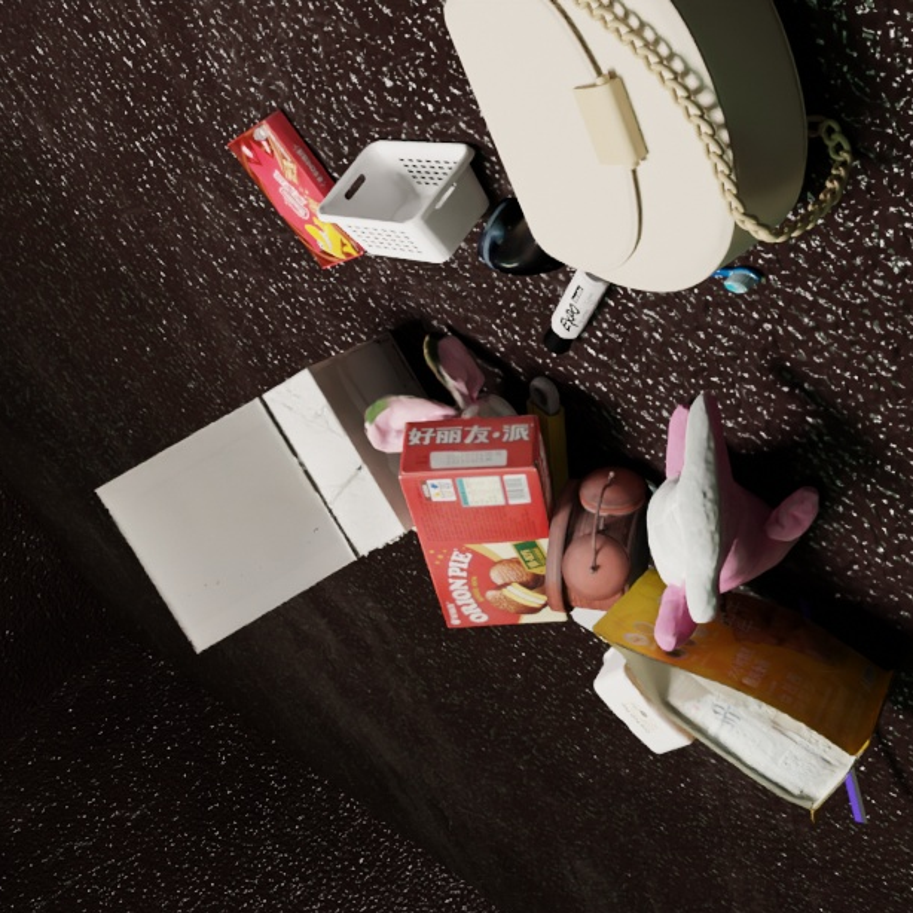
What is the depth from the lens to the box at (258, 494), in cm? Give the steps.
Edge pixels: (132, 552), (421, 386)
Physical size across the line of sight ≈ 29.2 cm
Size in the image = √((421 - 132)² + (552 - 386)²) = 333 px
Focal length ≈ 1360 px
Depth = focal length · physical size / size in the image = 1360 · 29.2 / 333 = 119.3 cm
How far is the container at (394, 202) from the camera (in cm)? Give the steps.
Edge pixels: (319, 205), (489, 205)
Physical size across the line of sight ≈ 12.7 cm
Size in the image = 489 - 319 = 170 px
Depth = focal length · physical size / size in the image = 1360 · 12.7 / 170 = 101.6 cm
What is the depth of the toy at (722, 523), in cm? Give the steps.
Edge pixels: (811, 487), (664, 650)
Physical size across the line of sight ≈ 16.3 cm
Size in the image = √((811 - 664)² + (650 - 487)²) = 219 px
Depth = focal length · physical size / size in the image = 1360 · 16.3 / 219 = 101.2 cm
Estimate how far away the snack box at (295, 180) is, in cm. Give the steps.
Edge pixels: (254, 125), (356, 258)
Physical size across the line of sight ≈ 14.5 cm
Size in the image = √((356 - 254)² + (258 - 125)²) = 168 px
Depth = focal length · physical size / size in the image = 1360 · 14.5 / 168 = 117.4 cm
